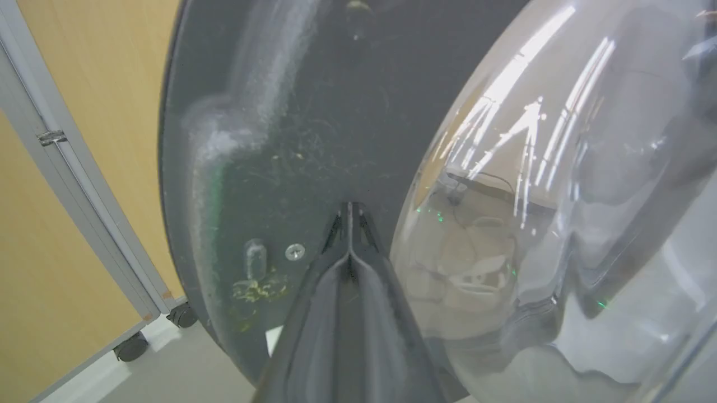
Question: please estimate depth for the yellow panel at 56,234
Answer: 416 mm.

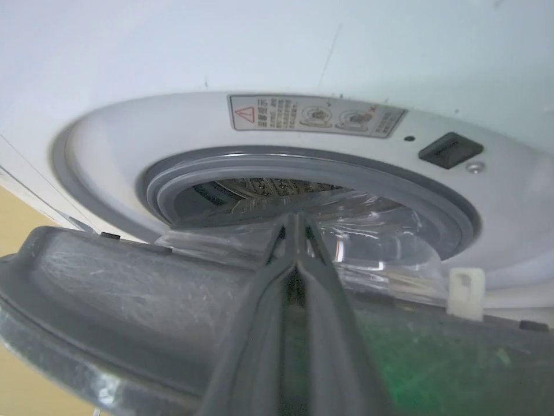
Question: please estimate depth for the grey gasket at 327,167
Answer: 167 mm.

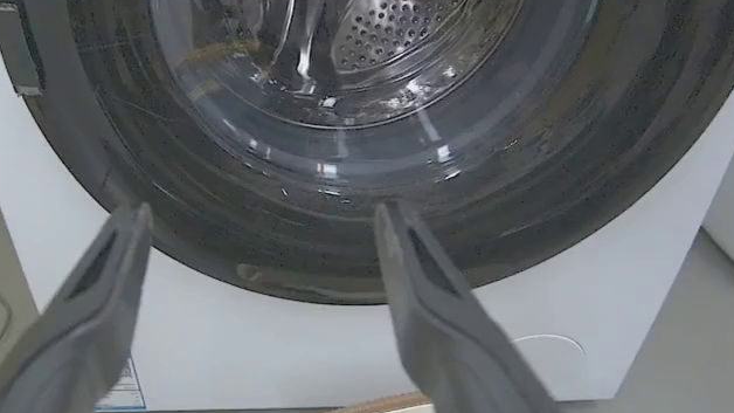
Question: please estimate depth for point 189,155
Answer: 421 mm.

